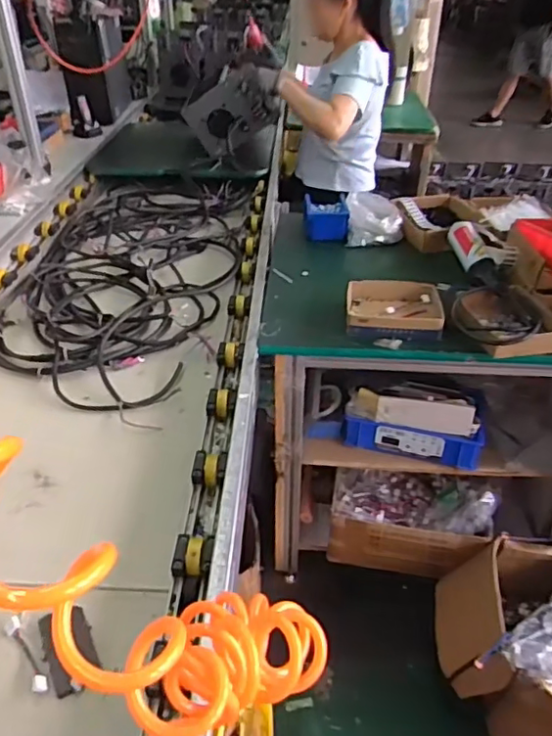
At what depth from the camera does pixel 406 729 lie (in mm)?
1298

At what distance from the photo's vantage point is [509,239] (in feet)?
4.091

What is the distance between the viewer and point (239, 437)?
2.813 feet

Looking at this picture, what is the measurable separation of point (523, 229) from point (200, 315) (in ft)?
2.348

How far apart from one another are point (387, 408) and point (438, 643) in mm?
552

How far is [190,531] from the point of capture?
778mm

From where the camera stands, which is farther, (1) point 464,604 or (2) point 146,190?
(2) point 146,190

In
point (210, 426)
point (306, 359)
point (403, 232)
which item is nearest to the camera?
point (210, 426)

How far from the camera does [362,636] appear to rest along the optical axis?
1427 millimetres

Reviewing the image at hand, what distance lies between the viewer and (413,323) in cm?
107.3

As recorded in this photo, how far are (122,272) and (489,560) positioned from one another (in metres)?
1.119

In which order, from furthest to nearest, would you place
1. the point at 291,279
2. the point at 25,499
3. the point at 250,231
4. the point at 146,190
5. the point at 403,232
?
the point at 146,190
the point at 250,231
the point at 403,232
the point at 291,279
the point at 25,499

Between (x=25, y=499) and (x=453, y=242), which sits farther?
(x=453, y=242)

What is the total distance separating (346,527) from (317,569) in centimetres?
21.3

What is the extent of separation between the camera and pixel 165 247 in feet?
5.225

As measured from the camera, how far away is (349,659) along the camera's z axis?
4.537 feet

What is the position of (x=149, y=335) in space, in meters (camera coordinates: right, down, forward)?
(-0.271, -0.070, 1.230)

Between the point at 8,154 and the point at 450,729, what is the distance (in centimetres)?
184.7

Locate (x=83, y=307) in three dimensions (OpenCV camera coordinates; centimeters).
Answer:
(-42.8, -13.4, 128.2)

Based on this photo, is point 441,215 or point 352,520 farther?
point 441,215

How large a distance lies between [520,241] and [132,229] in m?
1.047

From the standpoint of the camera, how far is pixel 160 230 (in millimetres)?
1665

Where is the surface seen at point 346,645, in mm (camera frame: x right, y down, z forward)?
(174, 679, 1409)
